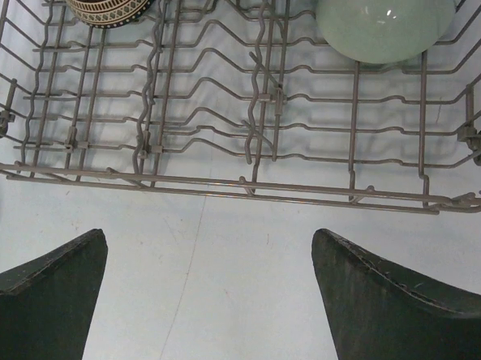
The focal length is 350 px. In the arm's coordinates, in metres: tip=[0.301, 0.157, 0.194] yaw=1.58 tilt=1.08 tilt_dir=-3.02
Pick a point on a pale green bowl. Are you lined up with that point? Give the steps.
Pale green bowl: at (382, 28)
Going straight down, the gripper lands at: (253, 248)
Offset right in the picture ≈ 0.126 m
Offset up in the picture ≈ 0.193 m
Picture right, in the arm's axes = (cos(yaw), sin(yaw)) = (cos(1.58), sin(1.58)) = (-0.009, 1.000)
Picture up, in the arm's axes = (-sin(yaw), cos(yaw)) = (-1.000, -0.009)
Move = offset right × picture right + offset up × picture up = 0.126 × (-0.009, 1.000) + 0.193 × (-1.000, -0.009) = (-0.194, 0.124) m
New position = tip + move = (0.301, 0.157) + (-0.194, 0.124) = (0.107, 0.281) m
Length of the move = √((-0.194)² + 0.124²) = 0.230 m
Lined up (within 0.02 m)? 0.230 ≥ 0.02, so no
